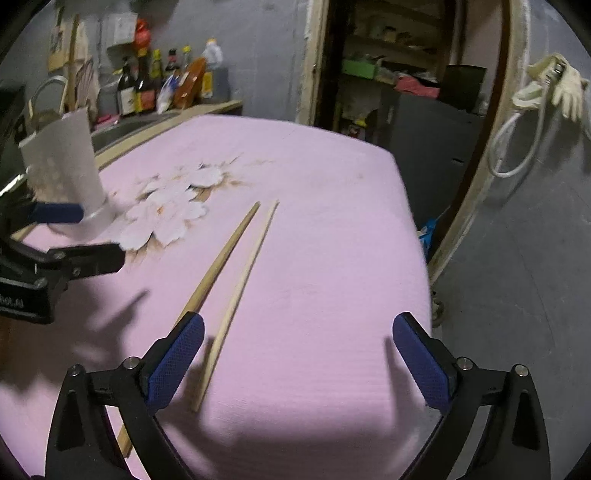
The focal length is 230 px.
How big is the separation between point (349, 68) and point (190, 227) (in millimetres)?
1842

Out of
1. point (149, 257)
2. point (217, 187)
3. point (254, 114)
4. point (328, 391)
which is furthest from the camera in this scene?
point (254, 114)

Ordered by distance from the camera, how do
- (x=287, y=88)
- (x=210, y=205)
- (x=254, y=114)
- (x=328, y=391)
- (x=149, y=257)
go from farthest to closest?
1. (x=254, y=114)
2. (x=287, y=88)
3. (x=210, y=205)
4. (x=149, y=257)
5. (x=328, y=391)

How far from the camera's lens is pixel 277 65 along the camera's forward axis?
2.052 feet

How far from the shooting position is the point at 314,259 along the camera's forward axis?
0.179 m

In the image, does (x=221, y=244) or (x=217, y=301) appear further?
(x=221, y=244)

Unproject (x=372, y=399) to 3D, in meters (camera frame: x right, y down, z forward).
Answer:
(0.043, 0.088, 0.103)

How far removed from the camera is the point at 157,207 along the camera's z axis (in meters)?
0.212

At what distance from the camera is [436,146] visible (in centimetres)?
93.3

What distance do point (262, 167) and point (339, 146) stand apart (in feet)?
0.534

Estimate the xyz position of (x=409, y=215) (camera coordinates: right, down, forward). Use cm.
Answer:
(13.3, -3.0, 24.9)

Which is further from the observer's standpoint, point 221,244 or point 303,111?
point 303,111

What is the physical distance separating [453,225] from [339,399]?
99.5cm

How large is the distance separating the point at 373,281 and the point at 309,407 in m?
0.100

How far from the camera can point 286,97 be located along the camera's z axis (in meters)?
0.700

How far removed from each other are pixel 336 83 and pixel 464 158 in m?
1.053

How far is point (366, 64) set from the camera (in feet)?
4.404

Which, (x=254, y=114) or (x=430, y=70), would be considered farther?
(x=430, y=70)

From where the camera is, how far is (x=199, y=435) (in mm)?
80

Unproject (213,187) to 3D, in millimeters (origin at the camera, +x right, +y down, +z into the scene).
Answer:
(-94, -61, 252)

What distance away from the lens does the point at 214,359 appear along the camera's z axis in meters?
0.115

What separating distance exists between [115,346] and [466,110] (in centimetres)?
142.4

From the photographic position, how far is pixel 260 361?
0.384ft
